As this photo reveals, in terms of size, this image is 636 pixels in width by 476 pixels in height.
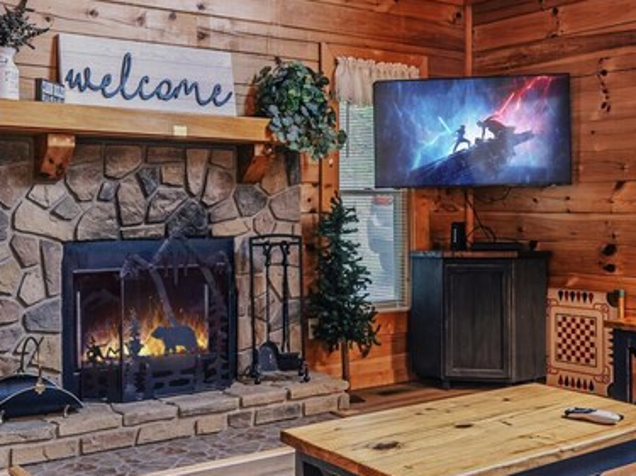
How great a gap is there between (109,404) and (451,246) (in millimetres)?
2503

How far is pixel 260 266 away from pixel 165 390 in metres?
0.94

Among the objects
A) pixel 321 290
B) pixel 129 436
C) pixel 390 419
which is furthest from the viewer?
pixel 321 290

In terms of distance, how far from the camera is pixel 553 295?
5530 millimetres

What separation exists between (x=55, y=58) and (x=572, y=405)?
3057mm

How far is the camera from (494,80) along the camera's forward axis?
5.44 m

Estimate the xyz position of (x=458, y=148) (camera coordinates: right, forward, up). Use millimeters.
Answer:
(905, 5487, 577)

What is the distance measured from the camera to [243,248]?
5009mm

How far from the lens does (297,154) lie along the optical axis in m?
5.23

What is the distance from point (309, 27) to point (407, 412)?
3.12 m

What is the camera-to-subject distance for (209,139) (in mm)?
4660

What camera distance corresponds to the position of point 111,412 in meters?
4.21

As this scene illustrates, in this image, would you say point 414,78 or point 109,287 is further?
point 414,78

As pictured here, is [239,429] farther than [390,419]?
Yes

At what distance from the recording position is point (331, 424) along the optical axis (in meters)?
2.73

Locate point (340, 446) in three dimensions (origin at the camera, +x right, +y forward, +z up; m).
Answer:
(0.06, 2.47, -0.61)

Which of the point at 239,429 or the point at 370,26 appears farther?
the point at 370,26

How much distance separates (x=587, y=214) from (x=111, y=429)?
10.3 feet

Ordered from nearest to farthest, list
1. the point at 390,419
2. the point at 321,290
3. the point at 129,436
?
the point at 390,419, the point at 129,436, the point at 321,290

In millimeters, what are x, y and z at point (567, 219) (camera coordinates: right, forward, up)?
(1606, 5470, 120)

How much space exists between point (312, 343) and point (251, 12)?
204cm

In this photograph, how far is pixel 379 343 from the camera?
5.61m

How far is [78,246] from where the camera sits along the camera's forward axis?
4.46 m
